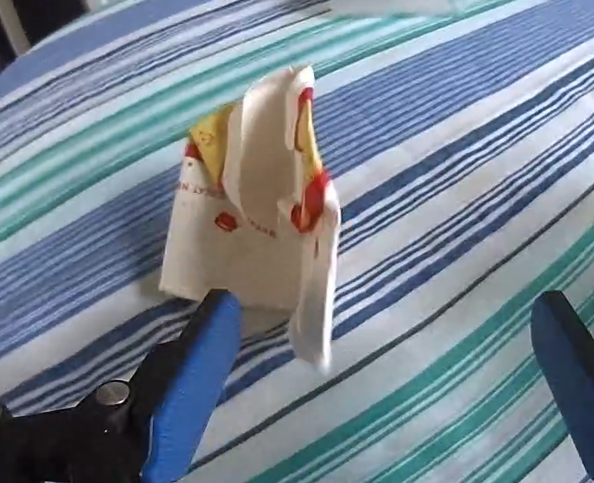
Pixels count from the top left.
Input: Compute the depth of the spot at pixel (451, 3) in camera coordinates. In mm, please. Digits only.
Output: 250
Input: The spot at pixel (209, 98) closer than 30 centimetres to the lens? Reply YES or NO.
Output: YES.
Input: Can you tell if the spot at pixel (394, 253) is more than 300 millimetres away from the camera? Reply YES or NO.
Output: NO.
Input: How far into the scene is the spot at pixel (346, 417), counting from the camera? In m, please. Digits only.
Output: 0.126
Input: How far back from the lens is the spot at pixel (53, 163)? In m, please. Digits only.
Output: 0.204
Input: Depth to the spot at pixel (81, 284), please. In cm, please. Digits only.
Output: 16.2
